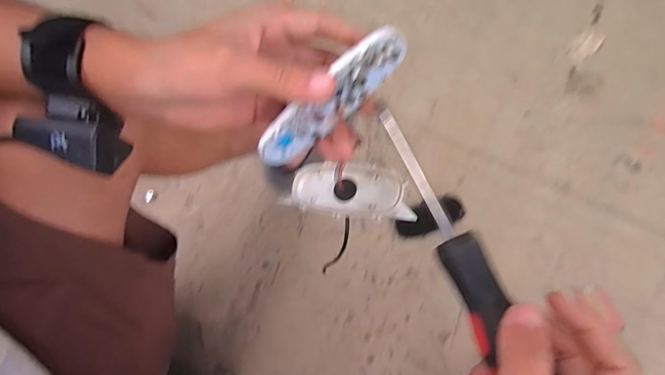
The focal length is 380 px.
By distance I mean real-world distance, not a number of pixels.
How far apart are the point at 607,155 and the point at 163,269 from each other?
2.577 ft

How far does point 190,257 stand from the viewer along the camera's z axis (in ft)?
2.17

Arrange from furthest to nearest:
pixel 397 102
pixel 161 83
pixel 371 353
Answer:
pixel 397 102 → pixel 371 353 → pixel 161 83

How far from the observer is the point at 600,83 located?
759 millimetres

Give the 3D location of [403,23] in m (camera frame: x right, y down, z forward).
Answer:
(0.151, -0.347, 0.808)

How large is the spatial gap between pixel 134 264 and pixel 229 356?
29.7cm

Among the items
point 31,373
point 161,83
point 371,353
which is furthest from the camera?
point 371,353

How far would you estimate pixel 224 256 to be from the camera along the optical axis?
665 mm

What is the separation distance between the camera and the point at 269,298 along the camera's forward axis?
644 millimetres

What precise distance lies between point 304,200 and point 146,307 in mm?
201

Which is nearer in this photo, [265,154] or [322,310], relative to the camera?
[265,154]

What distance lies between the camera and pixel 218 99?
9.44 inches

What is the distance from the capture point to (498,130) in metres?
0.73

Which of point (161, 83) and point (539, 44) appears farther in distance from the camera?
point (539, 44)

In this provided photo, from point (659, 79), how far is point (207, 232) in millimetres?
956

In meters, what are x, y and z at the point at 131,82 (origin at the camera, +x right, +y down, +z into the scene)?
(-0.122, -0.064, 0.239)

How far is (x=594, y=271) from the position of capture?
2.134 ft

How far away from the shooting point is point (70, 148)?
10.26 inches

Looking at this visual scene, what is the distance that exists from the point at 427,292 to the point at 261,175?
355mm

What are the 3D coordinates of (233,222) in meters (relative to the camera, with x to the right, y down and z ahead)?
(-0.175, 0.063, 0.681)

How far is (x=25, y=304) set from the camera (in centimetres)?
32.9

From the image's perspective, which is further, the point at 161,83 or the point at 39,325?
the point at 39,325

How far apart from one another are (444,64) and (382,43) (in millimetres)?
627
